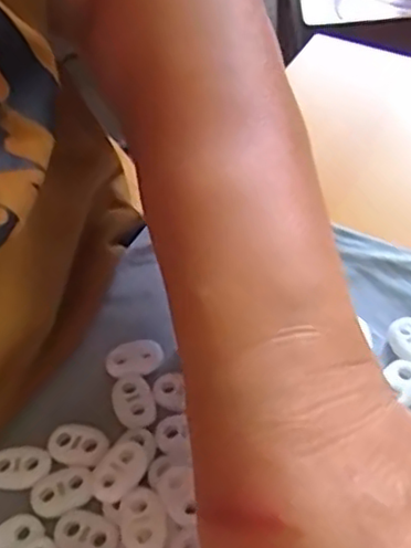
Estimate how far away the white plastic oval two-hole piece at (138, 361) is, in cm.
27.5
